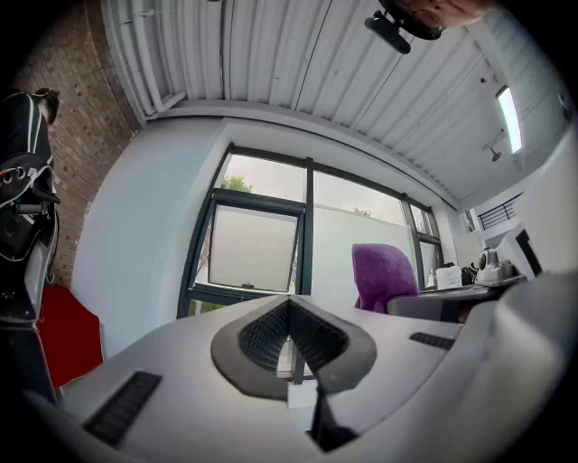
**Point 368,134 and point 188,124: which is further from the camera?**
Depth comparison of point 368,134 and point 188,124: the farther is point 368,134.

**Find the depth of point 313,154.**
The camera is separated from point 313,154 by 1.41 metres.

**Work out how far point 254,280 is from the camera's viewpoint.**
Looking through the camera, point 254,280 is about 1.21 metres away.

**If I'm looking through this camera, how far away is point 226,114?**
Point 226,114 is at a depth of 1.07 metres.

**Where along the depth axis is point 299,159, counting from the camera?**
Point 299,159 appears at a camera distance of 1.50 metres.

